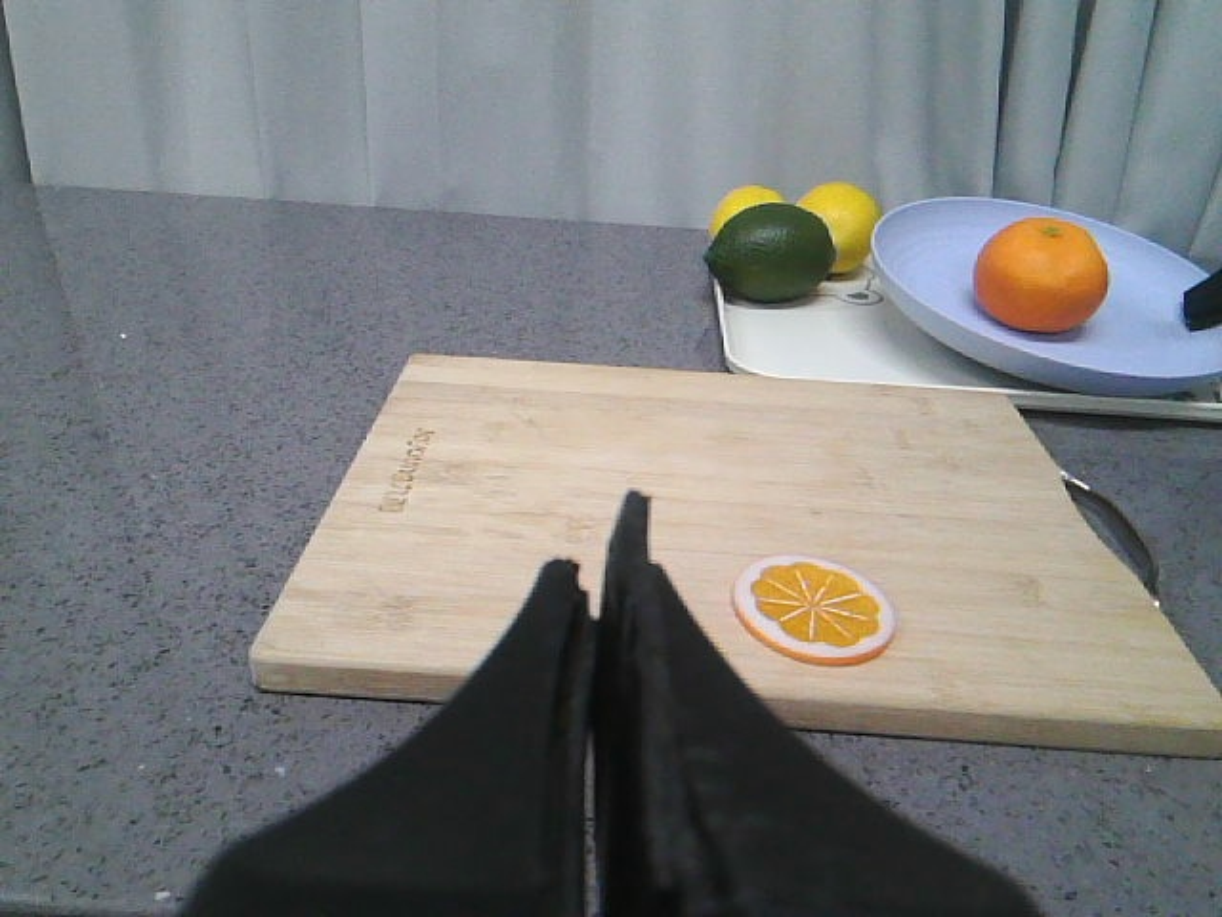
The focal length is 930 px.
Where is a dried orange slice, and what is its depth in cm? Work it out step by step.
Position in the image: (804, 606)
Edges: (736, 585), (892, 637)
Apparent span = √((892 − 736)² + (637 − 585)²) = 164 px
Real span ≈ 5.8 cm
Depth = focal length × real span / apparent span = 930 × 5.8 / 164 = 32.9 cm
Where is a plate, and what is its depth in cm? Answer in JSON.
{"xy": [1135, 348], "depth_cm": 59.2}
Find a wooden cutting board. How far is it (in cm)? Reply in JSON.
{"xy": [493, 469], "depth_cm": 42.2}
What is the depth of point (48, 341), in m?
0.552
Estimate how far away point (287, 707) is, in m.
0.315
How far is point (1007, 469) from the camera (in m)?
0.447
